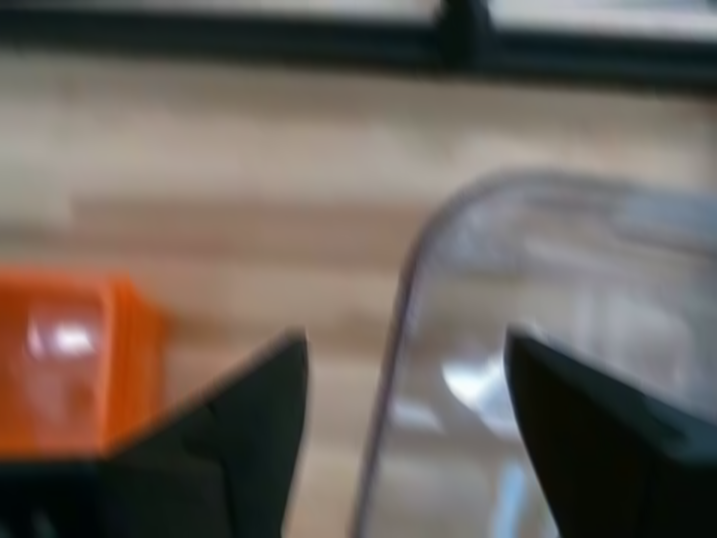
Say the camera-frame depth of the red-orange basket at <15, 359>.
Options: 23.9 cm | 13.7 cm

23.9 cm

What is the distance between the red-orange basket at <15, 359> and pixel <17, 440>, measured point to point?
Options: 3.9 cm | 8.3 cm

3.9 cm

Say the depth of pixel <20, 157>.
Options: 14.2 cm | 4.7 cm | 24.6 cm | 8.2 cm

24.6 cm

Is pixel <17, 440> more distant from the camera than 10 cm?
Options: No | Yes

Yes

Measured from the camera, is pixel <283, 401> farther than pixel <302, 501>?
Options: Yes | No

No

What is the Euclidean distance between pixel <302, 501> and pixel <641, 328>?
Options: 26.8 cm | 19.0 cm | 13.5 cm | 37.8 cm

19.0 cm

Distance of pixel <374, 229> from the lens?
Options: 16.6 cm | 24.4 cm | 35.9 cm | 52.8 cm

24.4 cm

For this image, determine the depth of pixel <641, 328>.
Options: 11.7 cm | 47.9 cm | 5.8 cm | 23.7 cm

23.7 cm

